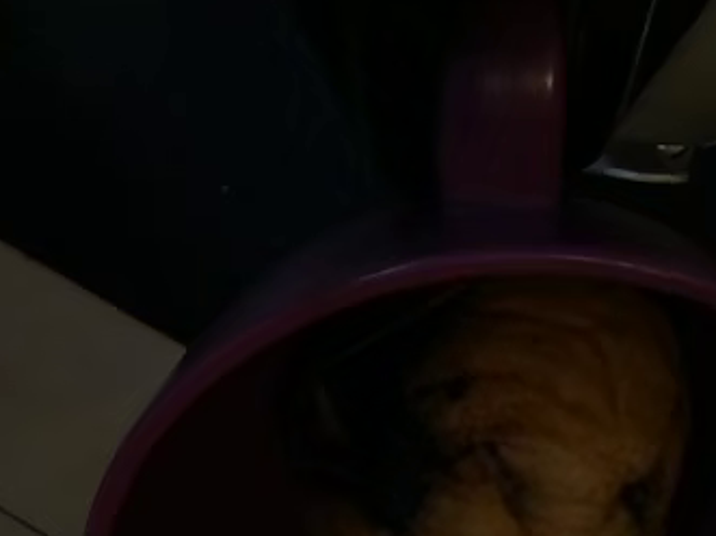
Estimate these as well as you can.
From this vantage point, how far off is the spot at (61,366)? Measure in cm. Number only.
58.7

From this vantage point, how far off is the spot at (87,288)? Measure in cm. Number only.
58.5

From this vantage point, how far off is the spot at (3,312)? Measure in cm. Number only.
58.8

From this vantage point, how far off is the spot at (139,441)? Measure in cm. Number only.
9.5

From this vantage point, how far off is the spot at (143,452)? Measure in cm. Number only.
9.6

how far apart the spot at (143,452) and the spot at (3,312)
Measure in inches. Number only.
21.2

